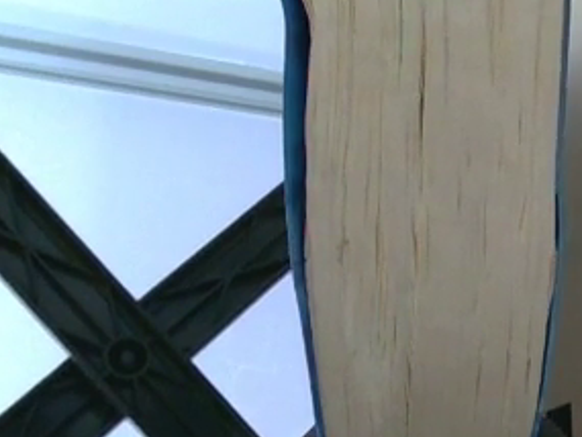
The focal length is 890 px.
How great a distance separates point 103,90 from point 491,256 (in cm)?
68.6

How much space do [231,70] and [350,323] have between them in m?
0.660

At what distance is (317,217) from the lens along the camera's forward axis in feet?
0.354

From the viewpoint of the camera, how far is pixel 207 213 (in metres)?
0.747

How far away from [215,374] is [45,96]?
25.6 centimetres

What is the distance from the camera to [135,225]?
0.735 meters

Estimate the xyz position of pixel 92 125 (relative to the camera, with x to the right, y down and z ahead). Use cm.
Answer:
(-15.2, -7.1, 75.6)

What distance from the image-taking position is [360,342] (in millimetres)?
108

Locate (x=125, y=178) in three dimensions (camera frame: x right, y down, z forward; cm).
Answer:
(-12.6, -2.9, 74.6)

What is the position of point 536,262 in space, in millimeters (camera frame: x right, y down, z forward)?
(31, 5, 110)

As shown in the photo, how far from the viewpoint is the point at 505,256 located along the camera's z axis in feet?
0.360

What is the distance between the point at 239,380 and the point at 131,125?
22.4 cm

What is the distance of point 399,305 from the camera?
0.356 feet

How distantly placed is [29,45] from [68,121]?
0.061 metres

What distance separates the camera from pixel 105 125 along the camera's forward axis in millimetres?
757

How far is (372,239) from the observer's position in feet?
0.354

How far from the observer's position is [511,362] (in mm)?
109
